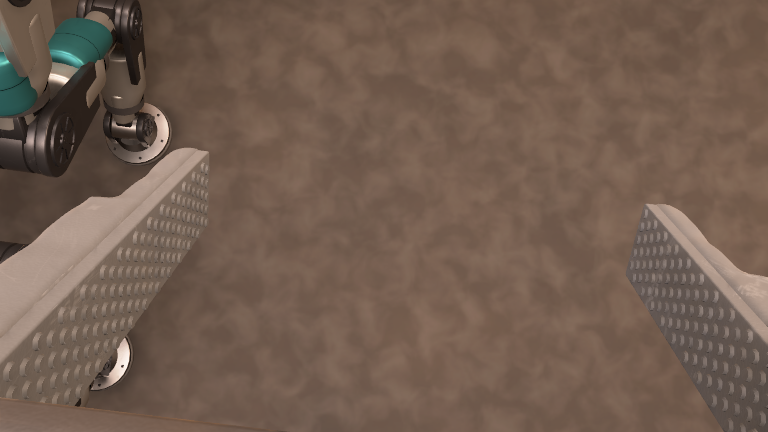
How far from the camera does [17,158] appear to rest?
2.173 feet

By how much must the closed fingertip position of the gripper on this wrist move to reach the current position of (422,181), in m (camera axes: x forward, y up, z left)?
(0.868, 0.053, -0.049)

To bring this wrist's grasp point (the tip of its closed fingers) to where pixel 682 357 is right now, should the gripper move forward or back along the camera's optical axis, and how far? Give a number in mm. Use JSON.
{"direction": "back", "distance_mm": 43}

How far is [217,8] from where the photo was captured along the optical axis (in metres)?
1.112

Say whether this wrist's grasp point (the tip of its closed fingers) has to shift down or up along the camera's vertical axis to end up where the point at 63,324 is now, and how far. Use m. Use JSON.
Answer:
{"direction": "down", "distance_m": 0.020}

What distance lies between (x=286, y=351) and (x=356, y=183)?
0.911 feet

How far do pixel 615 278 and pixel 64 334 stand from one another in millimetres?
1028

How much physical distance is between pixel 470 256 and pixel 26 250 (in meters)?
0.951

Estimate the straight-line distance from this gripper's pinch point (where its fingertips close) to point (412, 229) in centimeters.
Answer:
85.8

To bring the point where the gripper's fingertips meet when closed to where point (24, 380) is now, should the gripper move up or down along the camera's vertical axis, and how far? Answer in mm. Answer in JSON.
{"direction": "down", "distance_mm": 27}

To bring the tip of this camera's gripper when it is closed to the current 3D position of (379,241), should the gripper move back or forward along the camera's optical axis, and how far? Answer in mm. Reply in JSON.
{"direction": "forward", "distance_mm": 853}

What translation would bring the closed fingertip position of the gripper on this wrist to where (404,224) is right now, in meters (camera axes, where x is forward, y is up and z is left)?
(0.858, -0.014, -0.020)

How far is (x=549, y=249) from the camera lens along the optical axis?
3.490 feet

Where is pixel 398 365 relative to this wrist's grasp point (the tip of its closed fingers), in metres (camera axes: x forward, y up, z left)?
(0.827, -0.226, -0.010)

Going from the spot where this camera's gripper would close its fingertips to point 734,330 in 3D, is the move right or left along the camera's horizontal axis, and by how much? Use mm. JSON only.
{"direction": "right", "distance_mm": 62}

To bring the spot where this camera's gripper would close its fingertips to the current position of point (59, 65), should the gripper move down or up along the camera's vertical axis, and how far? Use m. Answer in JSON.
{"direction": "up", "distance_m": 0.161}

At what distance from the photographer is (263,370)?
1031 millimetres

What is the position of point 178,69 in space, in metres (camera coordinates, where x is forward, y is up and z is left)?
(1.096, 0.234, 0.328)

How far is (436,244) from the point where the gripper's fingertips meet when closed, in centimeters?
85.8

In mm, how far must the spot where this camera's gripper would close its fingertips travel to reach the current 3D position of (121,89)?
840
